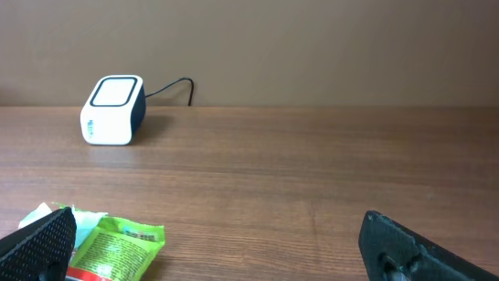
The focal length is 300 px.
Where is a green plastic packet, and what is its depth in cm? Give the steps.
Position in the image: (122, 245)
Edge pixels: (80, 246), (153, 259)
Apparent size = sqrt((153 - 80)^2 + (259 - 246)^2) = 74 px
True size ≈ 6.6 cm
Distance = focal length * true size / apparent size = 300 * 6.6 / 74 = 26.8 cm
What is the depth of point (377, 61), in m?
0.563
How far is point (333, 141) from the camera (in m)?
0.486
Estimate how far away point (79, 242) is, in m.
0.261
